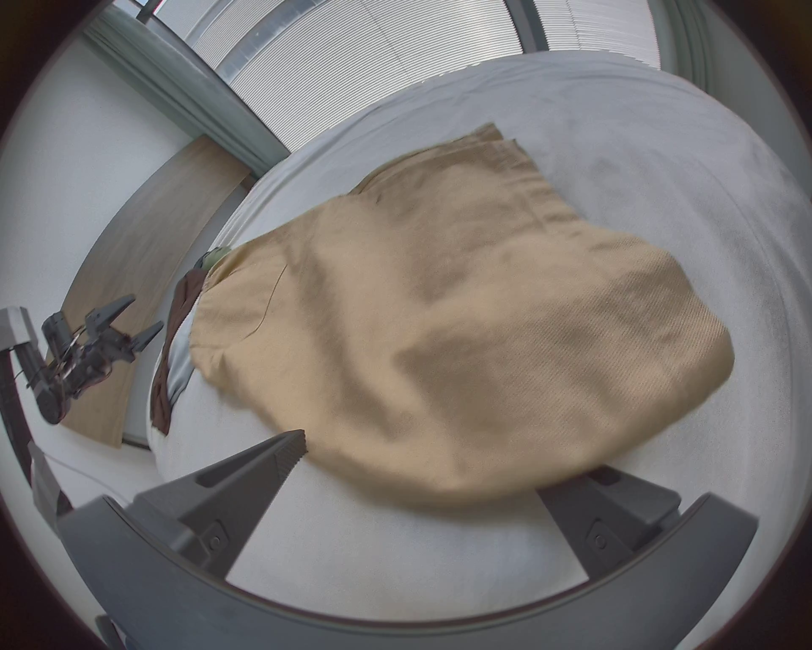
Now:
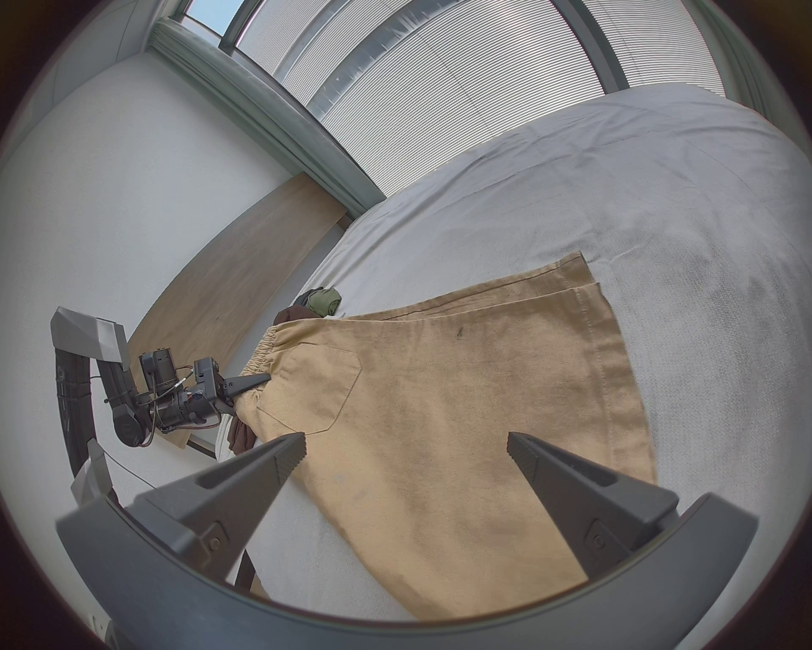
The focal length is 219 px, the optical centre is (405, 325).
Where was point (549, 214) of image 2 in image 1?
[408, 143]
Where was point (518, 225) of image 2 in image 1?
[380, 156]
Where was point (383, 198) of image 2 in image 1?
[288, 155]
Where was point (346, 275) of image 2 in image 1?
[242, 232]
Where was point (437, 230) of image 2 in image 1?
[319, 174]
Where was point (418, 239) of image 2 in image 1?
[303, 185]
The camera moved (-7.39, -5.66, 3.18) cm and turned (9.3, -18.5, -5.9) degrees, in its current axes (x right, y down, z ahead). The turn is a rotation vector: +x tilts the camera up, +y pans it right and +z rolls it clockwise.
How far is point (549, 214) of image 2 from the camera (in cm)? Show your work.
In image 1: (408, 143)
Lens distortion: too large to triangulate
Depth by eye ≈ 23.3 cm
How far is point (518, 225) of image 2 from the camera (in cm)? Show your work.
In image 1: (380, 156)
Lens distortion: too large to triangulate
Depth by eye ≈ 26.1 cm
